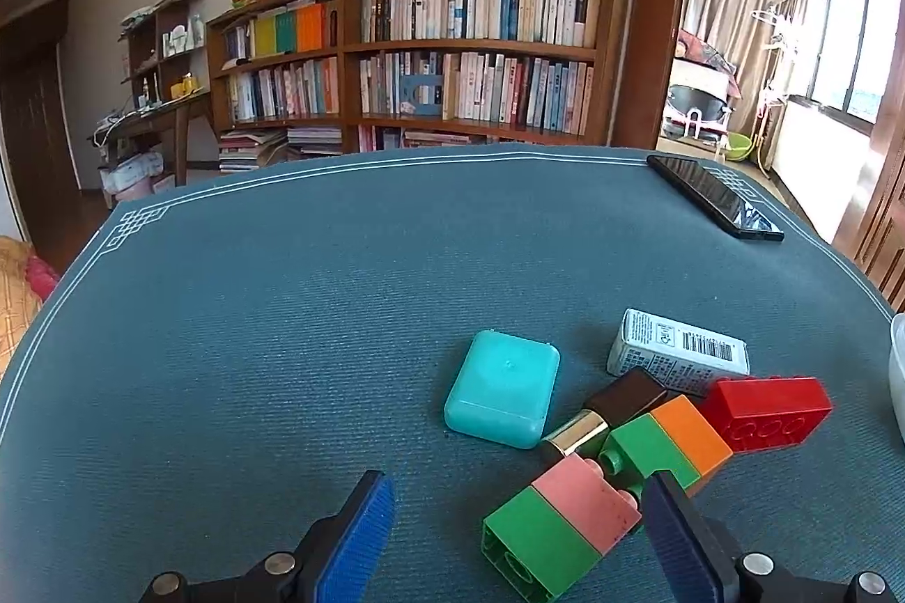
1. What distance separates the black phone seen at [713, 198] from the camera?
Looks like 362 mm.
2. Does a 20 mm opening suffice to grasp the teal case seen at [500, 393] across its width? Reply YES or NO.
NO
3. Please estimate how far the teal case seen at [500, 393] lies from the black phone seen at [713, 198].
Close to 328 mm.
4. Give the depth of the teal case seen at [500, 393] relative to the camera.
Approximately 168 mm.
